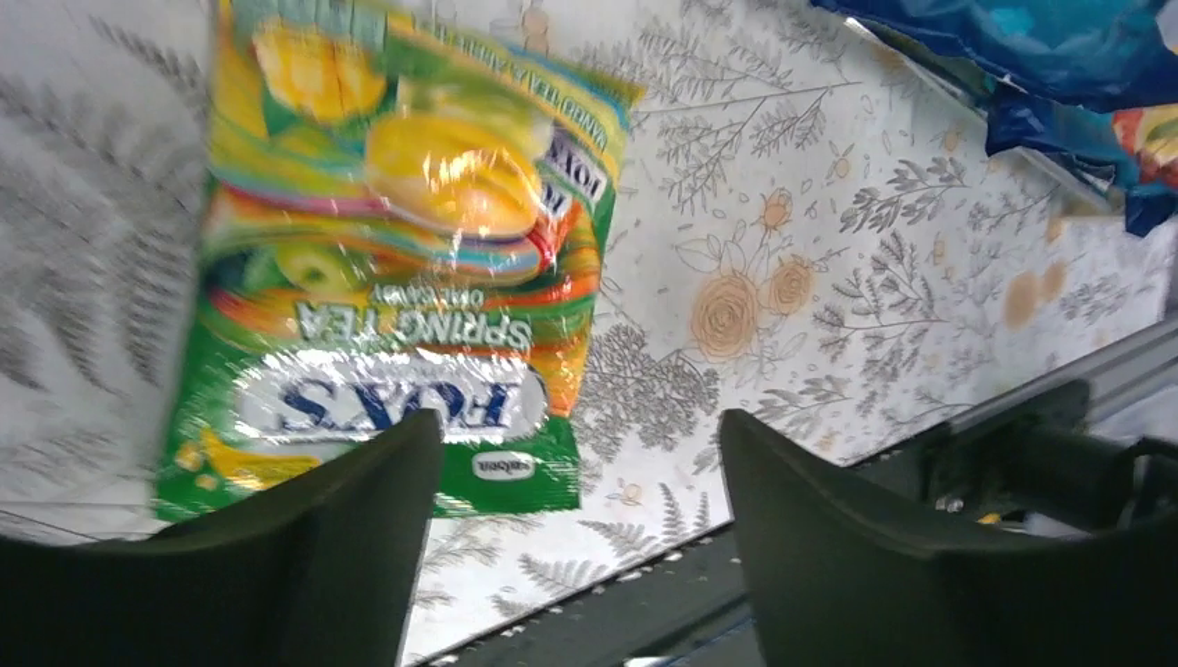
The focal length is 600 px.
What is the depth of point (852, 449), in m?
0.344
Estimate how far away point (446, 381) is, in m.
0.193
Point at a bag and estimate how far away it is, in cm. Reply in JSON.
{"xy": [414, 145], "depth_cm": 16.4}
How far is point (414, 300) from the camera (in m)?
0.177
